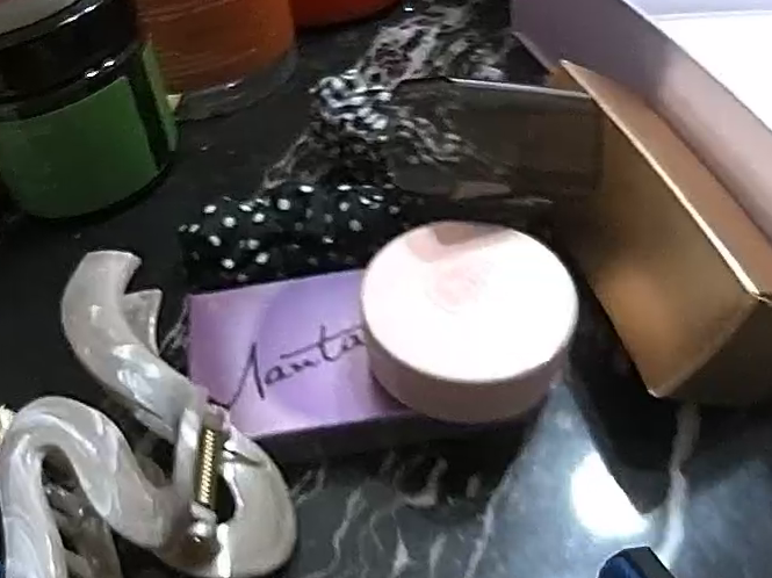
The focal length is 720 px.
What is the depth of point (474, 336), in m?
0.153
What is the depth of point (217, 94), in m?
0.283
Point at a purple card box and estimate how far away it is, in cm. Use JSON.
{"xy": [282, 366], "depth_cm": 18.2}
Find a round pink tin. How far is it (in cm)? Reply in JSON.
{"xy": [467, 318], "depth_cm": 15.6}
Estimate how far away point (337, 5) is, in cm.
31.9
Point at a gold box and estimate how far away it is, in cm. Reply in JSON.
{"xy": [687, 290], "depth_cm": 14.6}
